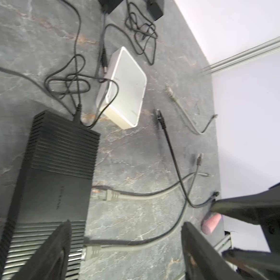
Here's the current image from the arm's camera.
Q: How far does the white box @ <125, 87> lie from the point of view of this shot? Round it. Answer in a sentence.
A: Its depth is about 24 centimetres.
Q: Give the horizontal offset in the image from the fingertips to the white box @ <125, 87>. Round it. Tell me briefly.
A: Looks like 1 centimetre right.
Q: In the left-right direction, how far is the black ribbed switch @ <53, 178> from the fingers? Round it. Tell me briefly.
A: Estimate: 6 centimetres left.
Q: Going 3 centimetres along the direction the fingers point: short of the black ribbed switch @ <53, 178> still?
A: yes
